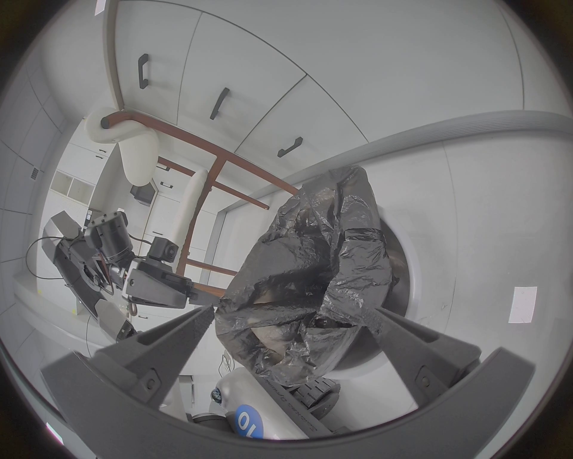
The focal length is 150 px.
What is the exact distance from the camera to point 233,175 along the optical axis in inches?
26.49

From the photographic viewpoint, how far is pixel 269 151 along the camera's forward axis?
0.46m

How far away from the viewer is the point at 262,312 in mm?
148

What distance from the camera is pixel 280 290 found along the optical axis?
17.8 cm

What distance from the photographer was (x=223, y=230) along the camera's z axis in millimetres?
1550

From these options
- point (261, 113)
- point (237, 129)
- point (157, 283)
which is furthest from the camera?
point (237, 129)

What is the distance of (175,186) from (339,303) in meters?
1.28

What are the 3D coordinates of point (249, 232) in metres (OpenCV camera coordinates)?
(-0.237, 0.016, 0.999)

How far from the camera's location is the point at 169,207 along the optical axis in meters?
1.28

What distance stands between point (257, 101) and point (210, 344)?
1.57 meters

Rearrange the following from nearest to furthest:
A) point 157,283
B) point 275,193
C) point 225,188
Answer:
point 157,283
point 225,188
point 275,193

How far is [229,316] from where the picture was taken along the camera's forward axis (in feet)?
0.48

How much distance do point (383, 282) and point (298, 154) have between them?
0.43 metres

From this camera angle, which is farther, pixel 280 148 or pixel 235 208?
pixel 235 208

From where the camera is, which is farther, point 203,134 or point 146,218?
point 146,218

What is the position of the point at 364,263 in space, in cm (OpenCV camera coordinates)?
(6.4, 2.7, 11.6)

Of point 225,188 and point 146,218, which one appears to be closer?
point 225,188

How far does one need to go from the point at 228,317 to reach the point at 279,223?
159 mm

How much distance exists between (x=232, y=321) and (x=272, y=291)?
0.06 m

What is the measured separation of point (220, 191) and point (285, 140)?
2.102ft

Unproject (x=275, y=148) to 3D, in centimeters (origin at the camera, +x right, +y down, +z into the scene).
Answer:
(-2.9, -24.7, 43.5)

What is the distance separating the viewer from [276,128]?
0.35m

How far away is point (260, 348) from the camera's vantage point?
0.15 metres
